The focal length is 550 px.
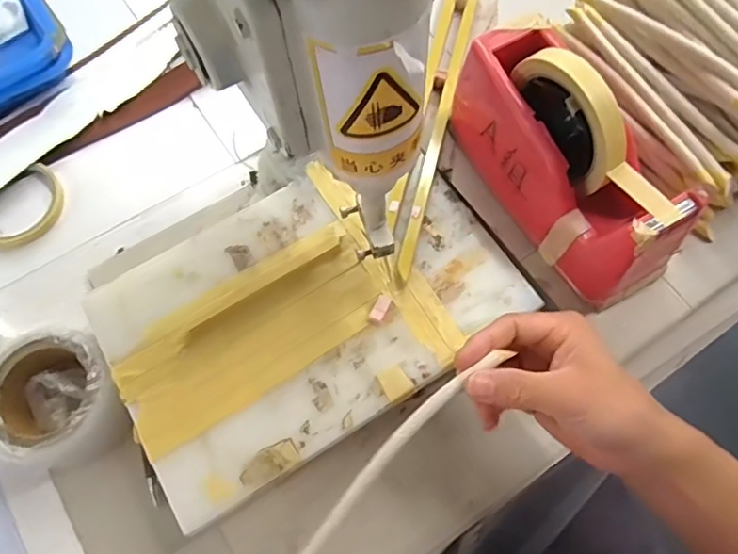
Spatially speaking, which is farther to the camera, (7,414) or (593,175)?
(7,414)

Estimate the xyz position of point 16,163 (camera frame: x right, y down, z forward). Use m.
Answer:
(-0.336, -0.108, 0.533)

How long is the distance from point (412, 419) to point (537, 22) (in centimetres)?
29.0

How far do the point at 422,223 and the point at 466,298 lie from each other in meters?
0.069

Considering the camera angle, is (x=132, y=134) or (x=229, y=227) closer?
(x=229, y=227)

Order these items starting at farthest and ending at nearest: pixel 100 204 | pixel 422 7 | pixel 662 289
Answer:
pixel 100 204 > pixel 662 289 > pixel 422 7

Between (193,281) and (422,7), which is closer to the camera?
(422,7)

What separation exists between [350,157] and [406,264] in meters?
0.153

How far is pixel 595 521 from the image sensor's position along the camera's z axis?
22.86 inches

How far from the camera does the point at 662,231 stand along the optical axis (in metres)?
0.330

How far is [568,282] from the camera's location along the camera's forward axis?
1.341ft

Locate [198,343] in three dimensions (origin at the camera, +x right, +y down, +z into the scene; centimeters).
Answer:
(-12.7, 5.0, 41.1)

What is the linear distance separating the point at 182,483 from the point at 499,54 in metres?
0.365

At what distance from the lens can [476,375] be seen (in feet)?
1.065

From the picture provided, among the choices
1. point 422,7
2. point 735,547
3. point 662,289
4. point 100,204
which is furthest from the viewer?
point 100,204

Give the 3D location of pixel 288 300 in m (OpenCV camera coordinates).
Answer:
(-0.062, 0.018, 0.424)

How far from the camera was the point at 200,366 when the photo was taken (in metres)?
0.405

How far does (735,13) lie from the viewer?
38.9cm

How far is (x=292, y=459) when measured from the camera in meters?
0.373

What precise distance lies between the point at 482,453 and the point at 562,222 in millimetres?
190

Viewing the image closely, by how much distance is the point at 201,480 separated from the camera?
368 mm

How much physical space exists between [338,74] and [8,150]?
1.509 ft

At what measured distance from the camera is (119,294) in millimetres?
424
